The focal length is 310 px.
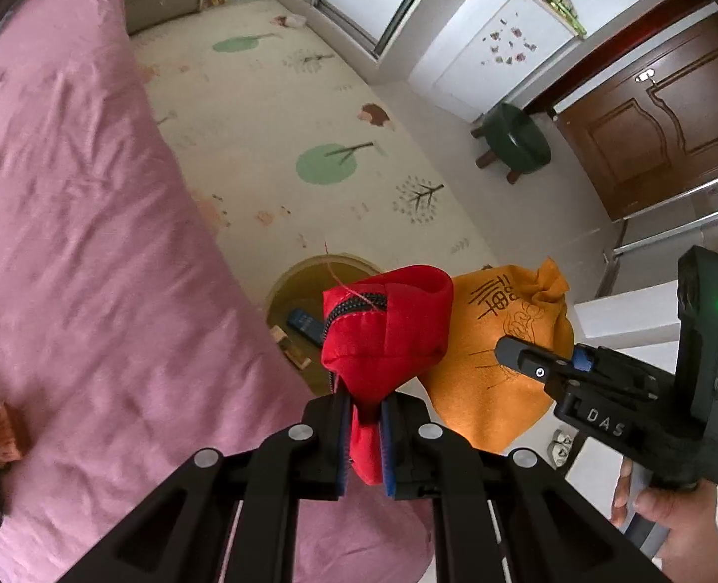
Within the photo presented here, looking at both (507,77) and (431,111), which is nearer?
(507,77)

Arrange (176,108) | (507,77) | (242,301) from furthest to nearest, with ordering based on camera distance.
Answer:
1. (507,77)
2. (176,108)
3. (242,301)

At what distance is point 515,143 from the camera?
1001mm

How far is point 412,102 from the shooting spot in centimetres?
115.4

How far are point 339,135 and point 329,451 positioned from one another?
3.509ft

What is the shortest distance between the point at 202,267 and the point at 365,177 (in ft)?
2.63

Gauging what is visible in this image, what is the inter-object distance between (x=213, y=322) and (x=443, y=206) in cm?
97.9

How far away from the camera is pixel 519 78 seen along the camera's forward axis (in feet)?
2.98

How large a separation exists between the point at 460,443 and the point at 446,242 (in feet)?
3.32

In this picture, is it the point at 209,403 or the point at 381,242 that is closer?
the point at 209,403

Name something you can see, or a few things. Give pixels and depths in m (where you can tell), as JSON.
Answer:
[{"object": "round tan trash bin", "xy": [309, 284]}, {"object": "brown door", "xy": [663, 119]}, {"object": "orange bag", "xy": [494, 368], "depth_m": 0.174}, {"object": "green stool", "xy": [513, 137], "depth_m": 0.993}, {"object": "red zippered fabric pouch", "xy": [389, 324], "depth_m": 0.109}, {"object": "pink bed", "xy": [89, 239]}]

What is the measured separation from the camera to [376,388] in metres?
0.10

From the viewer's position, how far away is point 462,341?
18.7 centimetres

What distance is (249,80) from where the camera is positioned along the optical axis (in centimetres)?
89.0

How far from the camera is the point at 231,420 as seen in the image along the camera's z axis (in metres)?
0.23

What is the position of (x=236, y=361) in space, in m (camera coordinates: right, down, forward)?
(-0.108, 0.061, 0.250)

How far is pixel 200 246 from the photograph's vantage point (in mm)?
273

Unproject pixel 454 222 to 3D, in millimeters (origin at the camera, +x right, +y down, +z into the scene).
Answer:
(345, -252, 1060)
